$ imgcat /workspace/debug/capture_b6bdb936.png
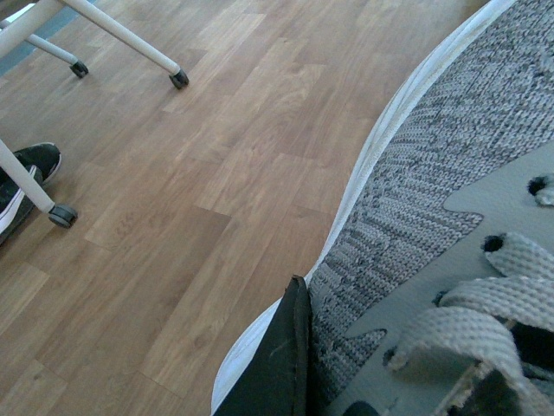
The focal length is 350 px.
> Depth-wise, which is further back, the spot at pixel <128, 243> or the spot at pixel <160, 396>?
spot at pixel <128, 243>
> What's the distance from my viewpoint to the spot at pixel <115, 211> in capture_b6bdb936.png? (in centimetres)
80.6
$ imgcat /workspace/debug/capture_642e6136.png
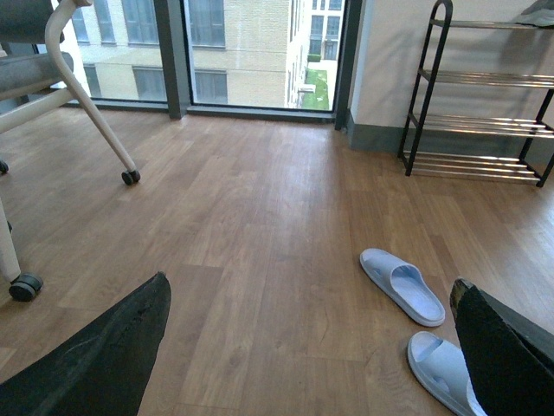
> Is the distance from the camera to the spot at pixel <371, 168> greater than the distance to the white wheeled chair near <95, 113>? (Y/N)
Y
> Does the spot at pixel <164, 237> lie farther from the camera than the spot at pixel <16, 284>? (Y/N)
Y
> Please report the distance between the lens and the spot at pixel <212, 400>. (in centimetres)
56.9
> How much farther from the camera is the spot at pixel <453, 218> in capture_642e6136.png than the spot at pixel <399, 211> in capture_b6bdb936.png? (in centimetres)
97.9
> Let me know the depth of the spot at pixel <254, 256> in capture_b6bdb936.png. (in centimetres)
63.9
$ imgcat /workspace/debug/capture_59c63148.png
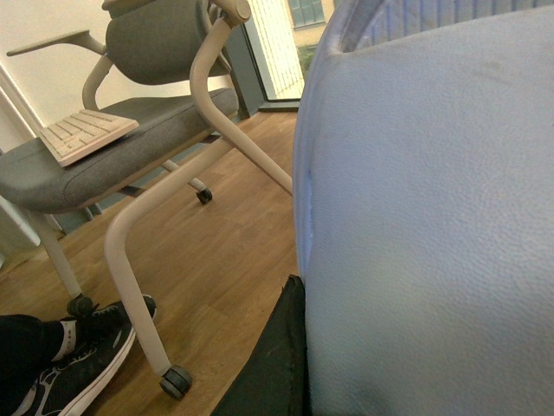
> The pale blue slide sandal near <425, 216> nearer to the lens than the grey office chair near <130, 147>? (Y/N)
Y
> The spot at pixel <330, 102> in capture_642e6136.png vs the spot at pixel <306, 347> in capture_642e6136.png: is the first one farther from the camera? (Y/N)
Y
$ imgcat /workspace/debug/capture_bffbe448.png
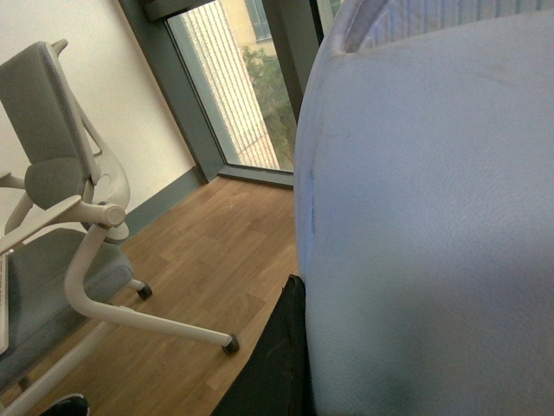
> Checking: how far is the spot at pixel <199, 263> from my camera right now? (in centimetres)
124.2
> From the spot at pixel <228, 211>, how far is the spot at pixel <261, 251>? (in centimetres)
38.3
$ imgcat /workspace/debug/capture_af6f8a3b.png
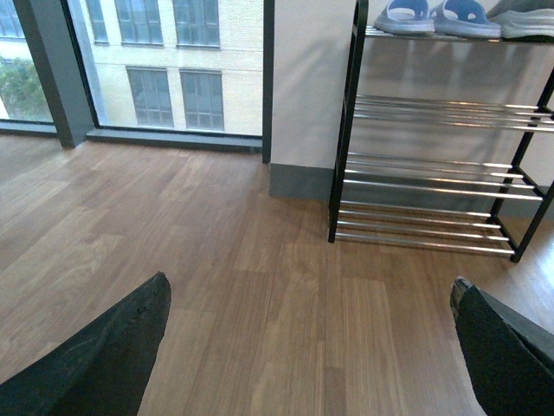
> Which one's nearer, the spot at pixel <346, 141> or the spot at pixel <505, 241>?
spot at pixel <346, 141>
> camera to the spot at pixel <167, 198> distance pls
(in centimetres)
116.4
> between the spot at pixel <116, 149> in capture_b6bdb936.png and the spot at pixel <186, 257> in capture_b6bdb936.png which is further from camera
spot at pixel <116, 149> in capture_b6bdb936.png
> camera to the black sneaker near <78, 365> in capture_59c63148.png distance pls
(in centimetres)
67.0
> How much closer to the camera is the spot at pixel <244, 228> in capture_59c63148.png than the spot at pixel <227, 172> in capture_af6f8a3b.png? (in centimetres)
30.7
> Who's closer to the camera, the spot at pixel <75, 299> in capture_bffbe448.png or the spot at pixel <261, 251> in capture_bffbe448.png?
spot at pixel <75, 299> in capture_bffbe448.png
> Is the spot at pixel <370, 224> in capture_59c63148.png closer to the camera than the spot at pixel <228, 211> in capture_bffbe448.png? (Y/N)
Y
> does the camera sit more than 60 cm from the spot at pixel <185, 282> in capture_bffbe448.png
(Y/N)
Y
